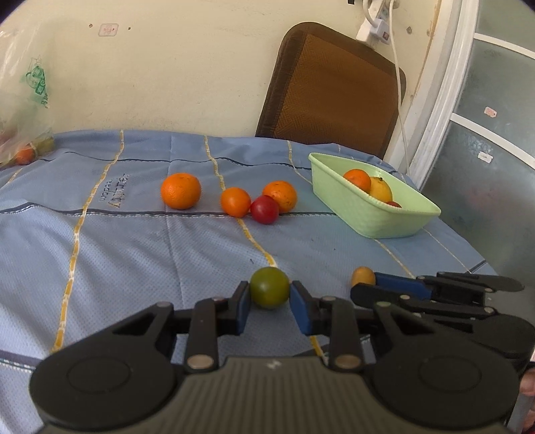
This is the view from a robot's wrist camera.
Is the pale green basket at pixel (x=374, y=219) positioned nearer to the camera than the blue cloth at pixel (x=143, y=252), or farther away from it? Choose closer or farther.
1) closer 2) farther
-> 2
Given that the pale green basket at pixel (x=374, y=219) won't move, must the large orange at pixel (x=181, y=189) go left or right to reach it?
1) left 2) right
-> 2
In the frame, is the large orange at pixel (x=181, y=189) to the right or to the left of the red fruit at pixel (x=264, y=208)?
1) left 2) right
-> 1
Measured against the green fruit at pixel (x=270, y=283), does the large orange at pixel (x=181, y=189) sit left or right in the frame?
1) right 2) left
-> 2
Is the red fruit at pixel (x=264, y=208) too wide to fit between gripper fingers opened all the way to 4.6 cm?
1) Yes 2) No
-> 2
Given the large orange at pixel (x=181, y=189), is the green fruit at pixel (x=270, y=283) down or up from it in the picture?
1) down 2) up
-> 1
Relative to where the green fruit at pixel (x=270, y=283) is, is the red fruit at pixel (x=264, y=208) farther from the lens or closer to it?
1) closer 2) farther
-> 2
